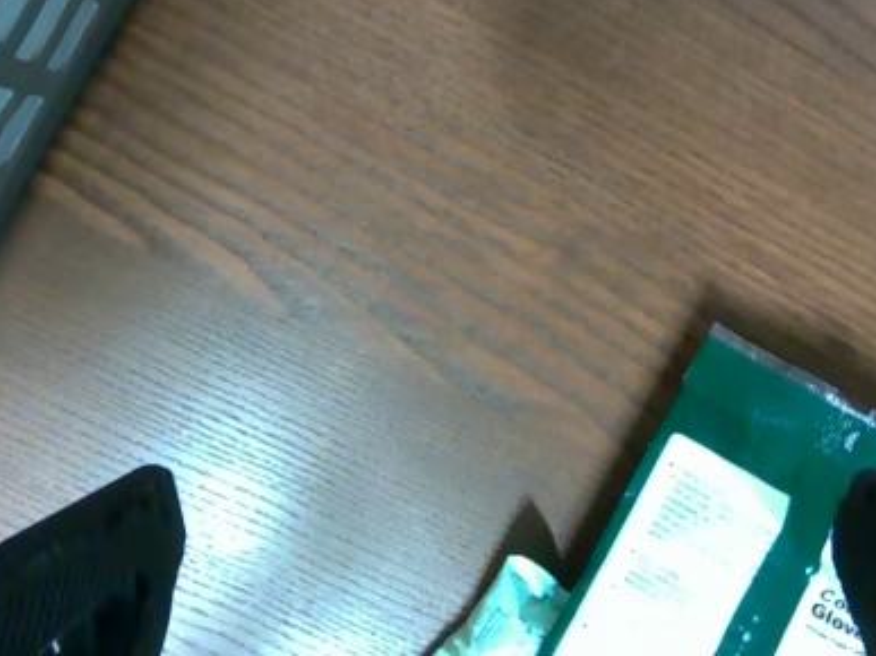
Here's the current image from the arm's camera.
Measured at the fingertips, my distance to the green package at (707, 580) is 22 cm.
